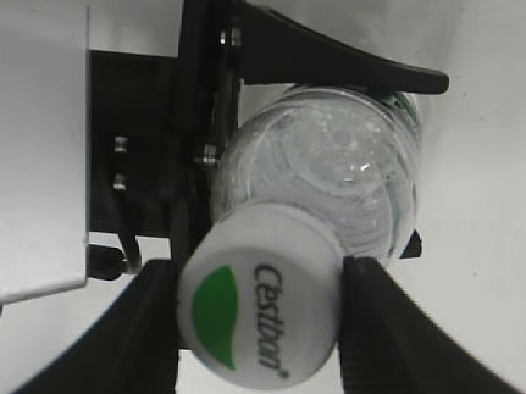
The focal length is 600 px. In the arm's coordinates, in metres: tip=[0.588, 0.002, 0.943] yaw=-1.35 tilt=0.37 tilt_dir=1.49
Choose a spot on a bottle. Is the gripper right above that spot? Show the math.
Bottle: at (315, 182)
Where the gripper would land: (262, 303)
Offset right in the image ≈ 0.003 m
Offset up in the image ≈ 0.016 m
Image right, in the arm's axes = (cos(yaw), sin(yaw)) = (cos(-1.35), sin(-1.35)) = (0.219, -0.976)
Image up, in the arm's axes = (-sin(yaw), cos(yaw)) = (0.976, 0.219)
Move = offset right × image right + offset up × image up = 0.003 × (0.219, -0.976) + 0.016 × (0.976, 0.219) = (0.016, 0.001) m
New position = tip + move = (0.588, 0.002) + (0.016, 0.001) = (0.604, 0.003) m
Distance to move = √(0.016² + 0.001²) = 0.016 m
Lined up (within 0.02 m)? 0.016 < 0.02, so yes
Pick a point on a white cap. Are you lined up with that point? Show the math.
White cap: at (260, 282)
Where the gripper would land: (262, 303)
Offset right in the image ≈ 0.005 m
Offset up in the image ≈ 0.013 m
Image right, in the arm's axes = (cos(yaw), sin(yaw)) = (cos(-1.35), sin(-1.35)) = (0.219, -0.976)
Image up, in the arm's axes = (-sin(yaw), cos(yaw)) = (0.976, 0.219)
Move = offset right × image right + offset up × image up = 0.005 × (0.219, -0.976) + 0.013 × (0.976, 0.219) = (0.014, -0.002) m
New position = tip + move = (0.588, 0.002) + (0.014, -0.002) = (0.602, 0.000) m
Distance to move = √(0.014² + (-0.002)²) = 0.014 m
Lined up (within 0.02 m)? 0.014 < 0.02, so yes
